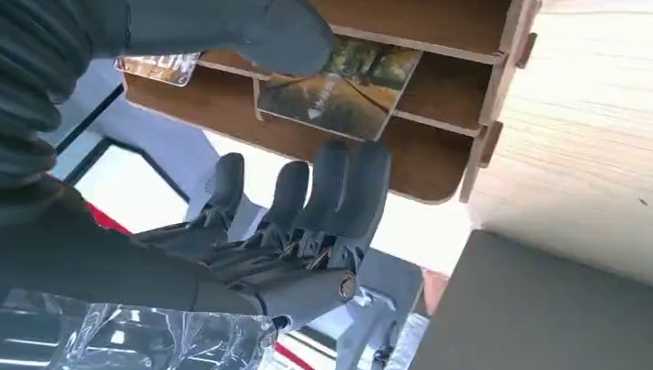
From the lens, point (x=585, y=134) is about 25.7cm away.
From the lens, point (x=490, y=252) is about 40.2cm away.
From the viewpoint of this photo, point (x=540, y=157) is 29.5cm away.
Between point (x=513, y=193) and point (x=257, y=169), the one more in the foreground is point (x=513, y=193).
